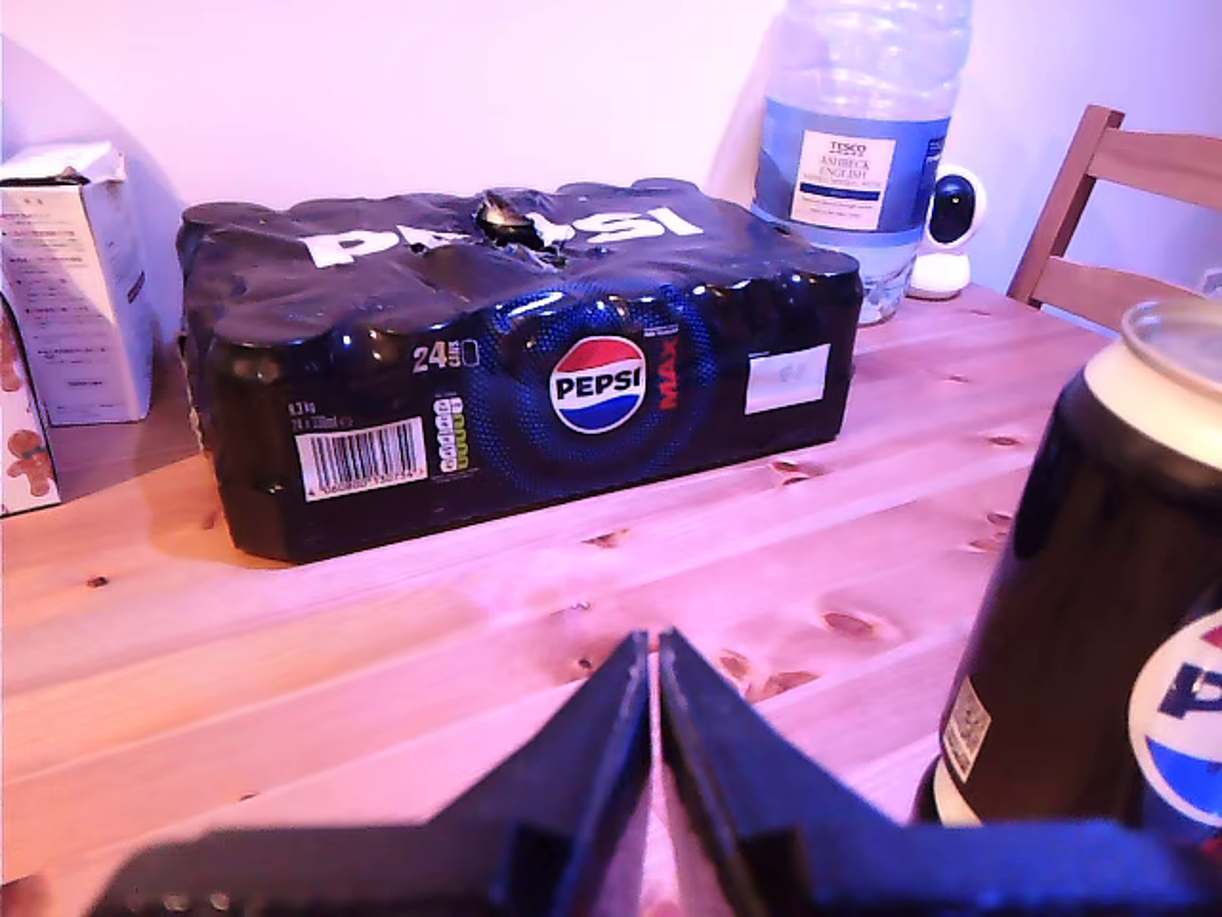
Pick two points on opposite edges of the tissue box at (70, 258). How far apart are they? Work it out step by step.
Real size ≈ 16.2 cm
Edges: (50, 148), (101, 420)
Size in the image = √((101 − 50)² + (420 − 148)²) = 277 px
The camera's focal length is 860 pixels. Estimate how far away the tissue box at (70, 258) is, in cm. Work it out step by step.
Depth = focal length × real size ÷ size in the image = 860 × 16.2 ÷ 277 = 50.3 cm
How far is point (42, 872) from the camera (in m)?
0.293
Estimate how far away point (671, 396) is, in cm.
50.3
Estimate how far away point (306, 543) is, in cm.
43.6
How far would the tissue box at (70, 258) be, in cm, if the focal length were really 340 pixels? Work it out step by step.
Depth = focal length × real size ÷ size in the image = 340 × 16.2 ÷ 277 = 19.9 cm
